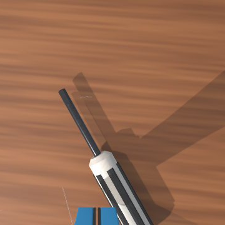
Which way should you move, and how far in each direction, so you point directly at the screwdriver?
0.8 centimetres to the right; 1.7 centimetres up
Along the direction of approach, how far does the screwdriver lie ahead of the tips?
1.2 centimetres
